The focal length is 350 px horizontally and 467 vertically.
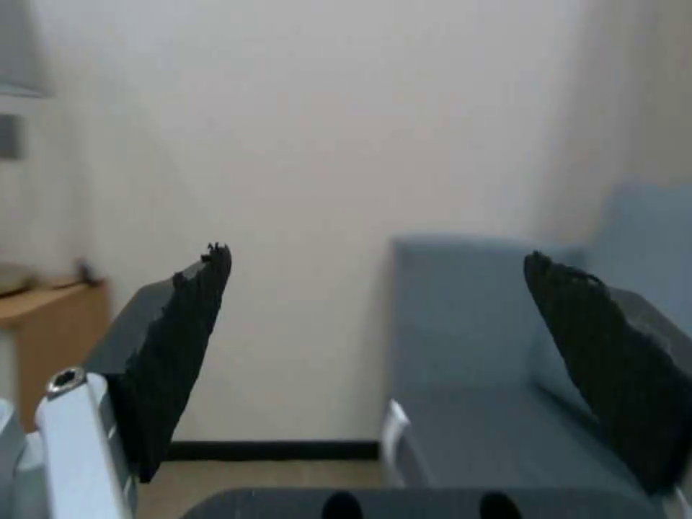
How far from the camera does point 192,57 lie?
39.26 inches

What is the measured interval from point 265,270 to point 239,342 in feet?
0.61

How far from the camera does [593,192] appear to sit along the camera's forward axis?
1.14 m

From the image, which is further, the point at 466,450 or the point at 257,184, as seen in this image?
the point at 257,184

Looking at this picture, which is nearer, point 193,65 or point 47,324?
point 47,324

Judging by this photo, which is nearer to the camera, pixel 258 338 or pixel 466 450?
pixel 466 450

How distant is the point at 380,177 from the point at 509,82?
1.500 feet

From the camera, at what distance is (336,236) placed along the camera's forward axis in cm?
108.6

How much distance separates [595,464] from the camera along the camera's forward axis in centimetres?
64.6

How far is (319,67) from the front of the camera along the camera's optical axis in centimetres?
103.1

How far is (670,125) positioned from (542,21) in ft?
1.40

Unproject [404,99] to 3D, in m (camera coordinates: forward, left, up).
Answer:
(1.061, -0.176, 0.366)

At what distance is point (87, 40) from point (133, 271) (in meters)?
0.50

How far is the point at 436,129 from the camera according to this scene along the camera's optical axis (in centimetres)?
107.7

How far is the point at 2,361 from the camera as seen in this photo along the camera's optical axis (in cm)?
69.7

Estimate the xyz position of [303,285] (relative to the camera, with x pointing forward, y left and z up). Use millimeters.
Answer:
(1090, 135, -57)

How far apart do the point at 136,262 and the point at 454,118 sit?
1013 mm

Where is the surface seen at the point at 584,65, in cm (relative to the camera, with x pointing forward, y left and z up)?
(108.7, -74.3, 45.9)

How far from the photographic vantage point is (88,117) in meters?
0.99

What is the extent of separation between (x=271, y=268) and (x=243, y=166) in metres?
0.24

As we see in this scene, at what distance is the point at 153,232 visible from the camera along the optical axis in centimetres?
103.3
